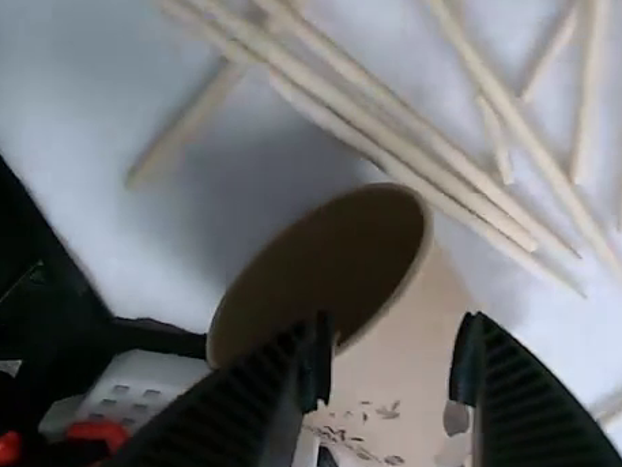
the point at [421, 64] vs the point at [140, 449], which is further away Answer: point at [421, 64]
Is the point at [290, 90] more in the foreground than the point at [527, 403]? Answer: no
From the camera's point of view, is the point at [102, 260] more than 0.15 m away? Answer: yes
